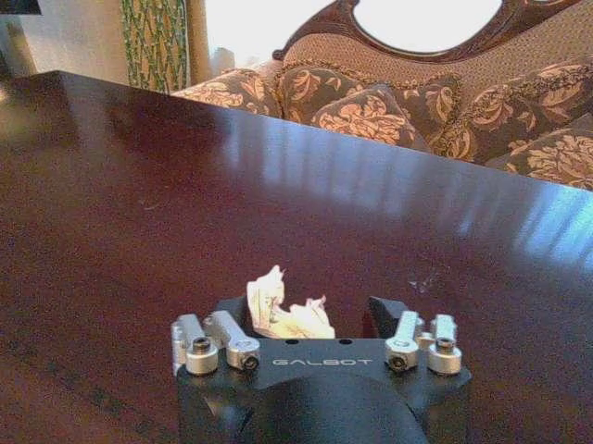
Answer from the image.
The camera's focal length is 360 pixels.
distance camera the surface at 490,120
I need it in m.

1.17 metres.

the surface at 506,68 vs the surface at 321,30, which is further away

The surface at 321,30.

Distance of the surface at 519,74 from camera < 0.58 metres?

No.

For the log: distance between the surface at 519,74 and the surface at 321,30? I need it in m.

0.77 metres.

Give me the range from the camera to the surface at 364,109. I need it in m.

1.25 metres.

